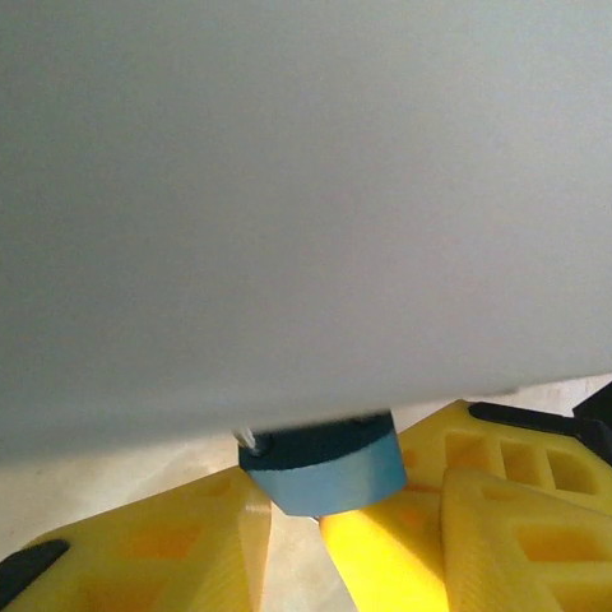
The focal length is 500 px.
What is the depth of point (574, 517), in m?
0.072
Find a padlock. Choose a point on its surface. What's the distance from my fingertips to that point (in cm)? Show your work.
Where the fingertips would meet: at (356, 493), depth ≈ 9.4 cm
Padlock: at (323, 469), depth ≈ 7.7 cm
Ahead = object depth - fingertip depth = 7.7 - 9.4 = -1.7 cm
Right of the fingertips ≈ -0.5 cm
Down from the fingertips ≈ -1.0 cm
Distance = √(ahead² + right² + down²) = √((-1.7)² + (-0.5)² + (-1.0)²) = 2.0 cm
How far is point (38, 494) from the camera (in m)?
0.092
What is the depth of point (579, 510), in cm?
7.3
